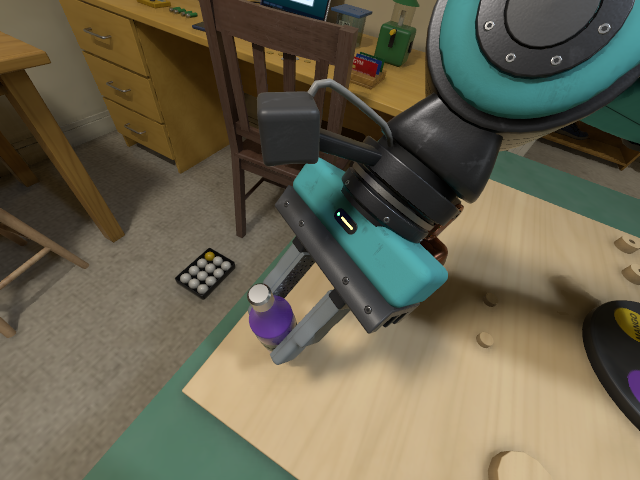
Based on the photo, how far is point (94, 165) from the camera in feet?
5.10

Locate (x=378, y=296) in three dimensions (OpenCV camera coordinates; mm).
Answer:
(31, 30, 148)

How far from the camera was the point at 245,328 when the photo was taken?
0.29 m

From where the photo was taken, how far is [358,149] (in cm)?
13.3

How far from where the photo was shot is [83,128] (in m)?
1.63

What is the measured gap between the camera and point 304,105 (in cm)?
10.6

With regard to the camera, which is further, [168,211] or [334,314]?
[168,211]

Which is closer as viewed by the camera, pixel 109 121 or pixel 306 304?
pixel 306 304

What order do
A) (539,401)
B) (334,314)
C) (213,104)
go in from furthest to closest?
(213,104), (539,401), (334,314)

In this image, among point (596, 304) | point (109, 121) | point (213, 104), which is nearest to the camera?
point (596, 304)

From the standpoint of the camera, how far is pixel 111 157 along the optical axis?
1.62m

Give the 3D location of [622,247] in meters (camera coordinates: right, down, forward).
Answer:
(0.491, 0.012, 0.451)

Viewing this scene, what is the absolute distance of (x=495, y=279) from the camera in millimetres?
380

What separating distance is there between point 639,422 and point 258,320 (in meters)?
0.39

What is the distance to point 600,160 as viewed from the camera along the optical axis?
2436 millimetres

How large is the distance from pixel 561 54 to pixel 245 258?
4.177ft

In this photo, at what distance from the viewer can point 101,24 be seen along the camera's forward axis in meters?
1.13

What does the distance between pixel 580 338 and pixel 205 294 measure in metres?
1.10

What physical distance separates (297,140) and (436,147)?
6.8 cm

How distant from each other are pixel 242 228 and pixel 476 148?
126.9 centimetres

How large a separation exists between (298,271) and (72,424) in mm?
1084

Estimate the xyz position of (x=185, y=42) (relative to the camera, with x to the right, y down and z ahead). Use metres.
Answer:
(-0.618, -0.907, 1.277)

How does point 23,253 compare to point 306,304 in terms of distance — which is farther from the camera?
point 23,253
